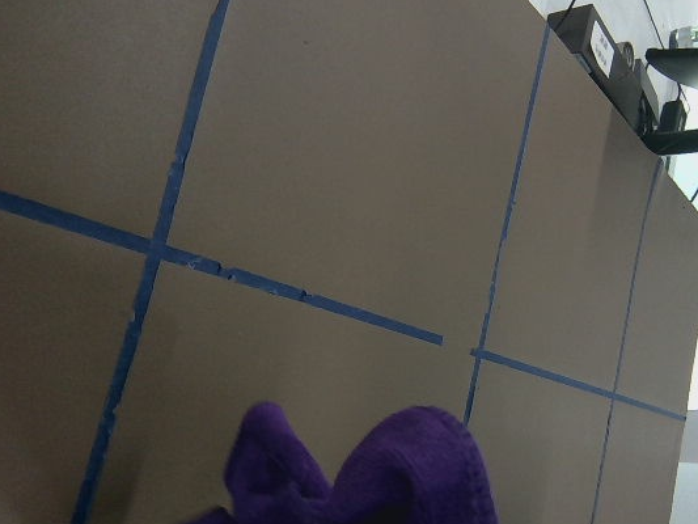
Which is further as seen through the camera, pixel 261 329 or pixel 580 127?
pixel 580 127

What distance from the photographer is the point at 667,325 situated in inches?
43.38

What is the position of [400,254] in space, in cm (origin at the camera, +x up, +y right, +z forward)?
(0.7, 4.7, 56.1)

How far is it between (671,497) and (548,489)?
0.563 meters

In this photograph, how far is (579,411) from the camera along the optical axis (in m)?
0.853

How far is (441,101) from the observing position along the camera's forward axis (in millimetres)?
594

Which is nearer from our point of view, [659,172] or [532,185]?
[532,185]

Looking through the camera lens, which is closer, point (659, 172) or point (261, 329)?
point (261, 329)

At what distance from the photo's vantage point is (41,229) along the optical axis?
1.130 feet

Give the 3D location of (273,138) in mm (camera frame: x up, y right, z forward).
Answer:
(91, -56, 454)

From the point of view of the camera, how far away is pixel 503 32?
664 mm

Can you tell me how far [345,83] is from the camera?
0.502 metres

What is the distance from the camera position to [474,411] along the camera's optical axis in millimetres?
663

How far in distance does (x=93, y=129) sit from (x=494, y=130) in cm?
43.3

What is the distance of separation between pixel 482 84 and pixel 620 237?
0.417 metres

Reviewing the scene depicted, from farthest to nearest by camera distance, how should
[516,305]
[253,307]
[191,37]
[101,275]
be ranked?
[516,305] > [253,307] > [191,37] > [101,275]

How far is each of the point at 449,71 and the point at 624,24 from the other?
70.7 cm

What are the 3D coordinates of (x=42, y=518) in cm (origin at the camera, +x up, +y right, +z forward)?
(-14.7, -17.6, 34.9)

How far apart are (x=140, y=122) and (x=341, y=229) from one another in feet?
0.604

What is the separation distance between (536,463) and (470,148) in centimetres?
41.8

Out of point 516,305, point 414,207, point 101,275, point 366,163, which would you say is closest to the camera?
point 101,275

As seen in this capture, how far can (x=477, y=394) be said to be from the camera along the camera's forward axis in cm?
66.4

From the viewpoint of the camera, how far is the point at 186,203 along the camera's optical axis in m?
0.406
